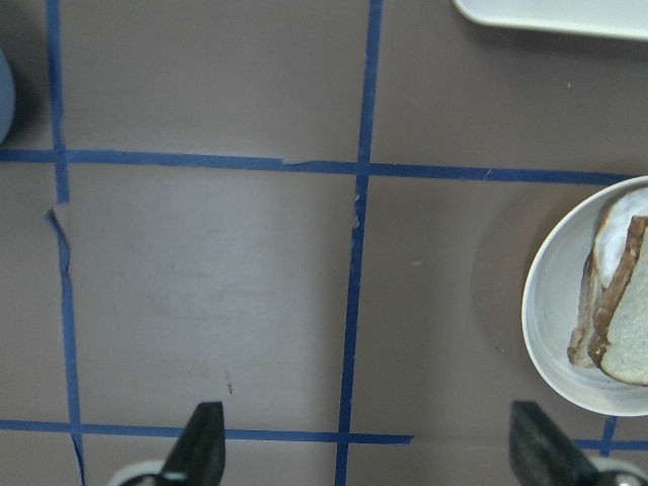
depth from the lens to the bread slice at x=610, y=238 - 361mm
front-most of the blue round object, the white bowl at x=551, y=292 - The blue round object
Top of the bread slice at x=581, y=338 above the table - 23mm
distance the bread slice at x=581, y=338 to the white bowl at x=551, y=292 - 44mm
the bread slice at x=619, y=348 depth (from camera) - 385mm
